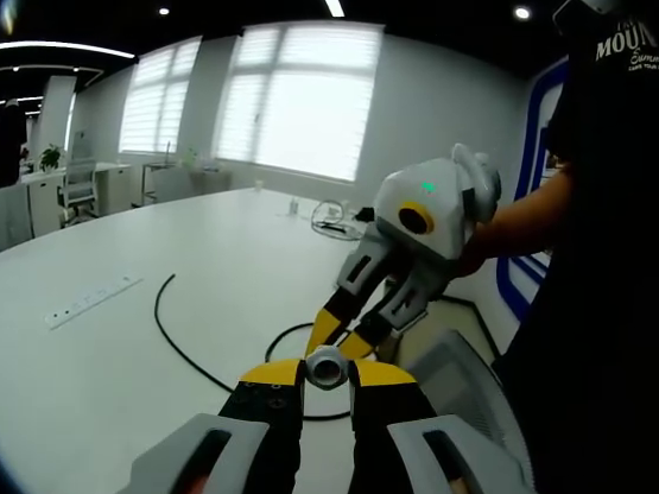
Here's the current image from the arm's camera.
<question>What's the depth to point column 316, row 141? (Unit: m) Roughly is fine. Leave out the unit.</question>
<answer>2.3</answer>
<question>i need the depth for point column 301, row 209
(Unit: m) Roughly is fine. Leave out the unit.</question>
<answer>1.6</answer>
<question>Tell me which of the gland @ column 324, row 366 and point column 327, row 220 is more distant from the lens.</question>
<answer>point column 327, row 220</answer>
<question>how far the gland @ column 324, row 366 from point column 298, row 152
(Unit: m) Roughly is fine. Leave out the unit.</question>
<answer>2.5</answer>
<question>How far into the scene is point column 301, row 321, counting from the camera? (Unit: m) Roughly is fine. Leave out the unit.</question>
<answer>0.5</answer>
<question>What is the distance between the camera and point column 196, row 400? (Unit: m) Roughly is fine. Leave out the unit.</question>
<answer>0.3</answer>
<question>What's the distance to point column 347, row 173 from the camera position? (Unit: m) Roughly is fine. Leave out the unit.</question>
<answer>2.4</answer>
